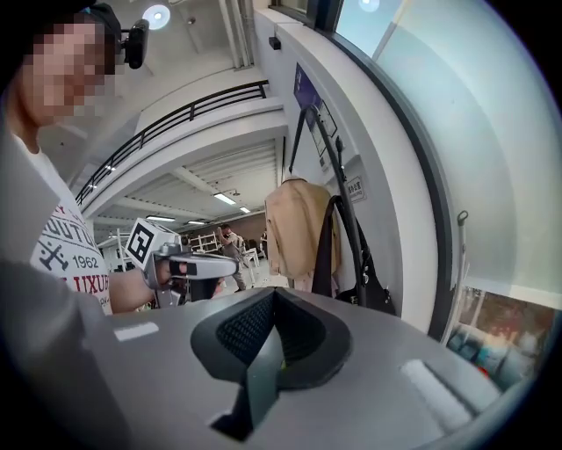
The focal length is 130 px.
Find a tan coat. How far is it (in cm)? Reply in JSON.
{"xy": [295, 208], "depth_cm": 96.1}
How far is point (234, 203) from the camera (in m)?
4.54
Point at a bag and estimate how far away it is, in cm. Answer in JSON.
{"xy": [379, 301], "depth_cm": 37.4}
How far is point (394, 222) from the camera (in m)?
0.38
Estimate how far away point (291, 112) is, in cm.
119.7
